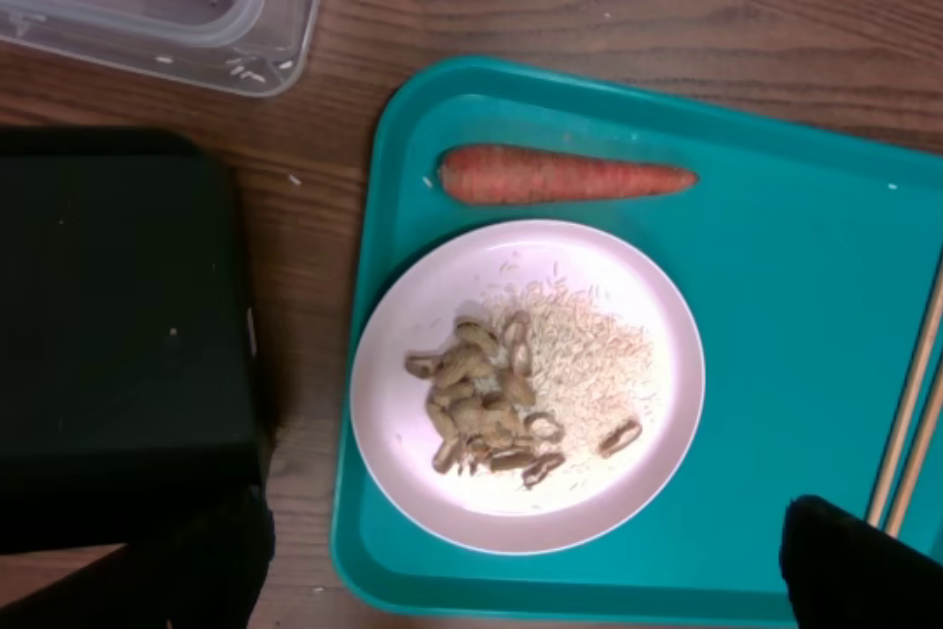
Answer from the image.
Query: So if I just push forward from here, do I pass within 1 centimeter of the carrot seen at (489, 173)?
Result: No.
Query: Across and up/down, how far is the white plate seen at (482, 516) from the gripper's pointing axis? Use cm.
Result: Move the gripper 3 centimeters left and 17 centimeters down.
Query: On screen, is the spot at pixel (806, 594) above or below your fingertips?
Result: In the picture, the spot at pixel (806, 594) is below the fingertips.
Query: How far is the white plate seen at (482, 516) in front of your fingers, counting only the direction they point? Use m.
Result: That'd be 0.17 meters.
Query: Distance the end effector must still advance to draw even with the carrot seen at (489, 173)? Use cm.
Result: Around 19 centimeters to go.
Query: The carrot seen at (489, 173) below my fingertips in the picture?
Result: No.
